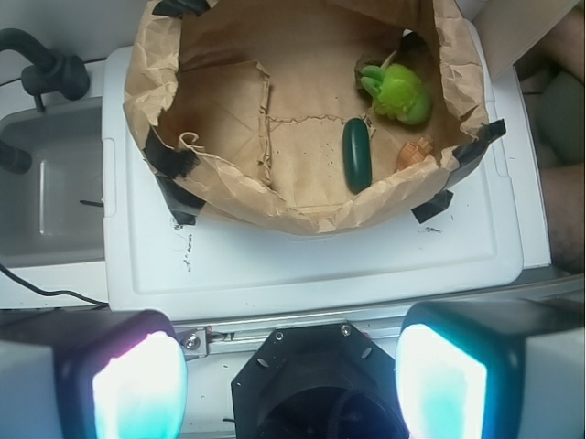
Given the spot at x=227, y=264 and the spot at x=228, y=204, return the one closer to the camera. the spot at x=228, y=204
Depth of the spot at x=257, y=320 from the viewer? about 29.3 cm
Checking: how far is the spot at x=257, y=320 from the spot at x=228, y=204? about 15.0 cm
